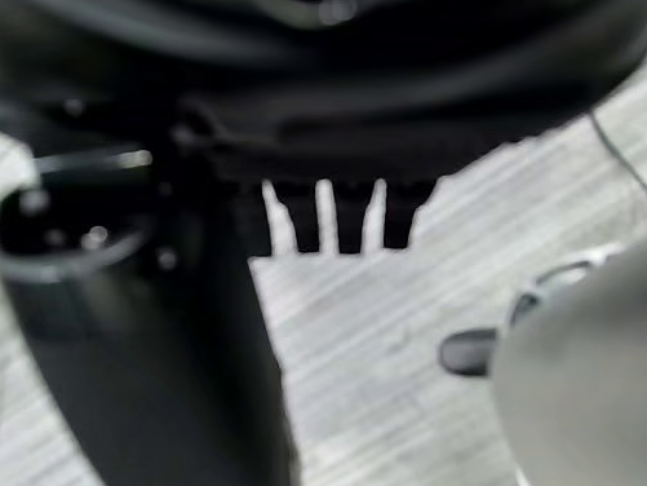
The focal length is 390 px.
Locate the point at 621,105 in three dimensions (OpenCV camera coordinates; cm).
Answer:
(48.1, -22.2, 60.6)

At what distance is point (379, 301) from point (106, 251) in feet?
2.016

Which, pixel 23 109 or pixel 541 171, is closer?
pixel 23 109

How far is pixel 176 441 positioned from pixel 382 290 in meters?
0.600

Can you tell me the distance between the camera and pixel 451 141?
0.062m

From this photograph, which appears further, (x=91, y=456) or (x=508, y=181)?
(x=508, y=181)

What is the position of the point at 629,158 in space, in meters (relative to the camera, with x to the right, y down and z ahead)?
(0.481, -0.133, 0.587)

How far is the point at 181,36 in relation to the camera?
48 millimetres

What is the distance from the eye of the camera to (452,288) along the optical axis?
2.020 feet

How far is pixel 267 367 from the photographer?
7.2cm

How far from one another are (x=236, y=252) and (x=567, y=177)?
680 millimetres

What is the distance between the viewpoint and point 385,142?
62 mm

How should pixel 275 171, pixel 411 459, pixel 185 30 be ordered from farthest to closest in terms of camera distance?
1. pixel 411 459
2. pixel 275 171
3. pixel 185 30

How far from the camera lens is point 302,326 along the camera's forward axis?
68.8cm

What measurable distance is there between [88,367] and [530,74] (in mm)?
74

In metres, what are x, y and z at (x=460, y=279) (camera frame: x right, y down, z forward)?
(0.222, 0.060, 0.615)

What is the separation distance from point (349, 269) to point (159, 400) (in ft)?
2.029

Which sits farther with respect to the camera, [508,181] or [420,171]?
[508,181]

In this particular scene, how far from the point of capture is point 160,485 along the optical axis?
0.069 metres

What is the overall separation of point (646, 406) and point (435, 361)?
0.521m

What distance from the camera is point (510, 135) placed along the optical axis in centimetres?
6.0

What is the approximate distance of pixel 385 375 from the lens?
625 millimetres

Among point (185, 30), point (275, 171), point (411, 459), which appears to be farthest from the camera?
point (411, 459)
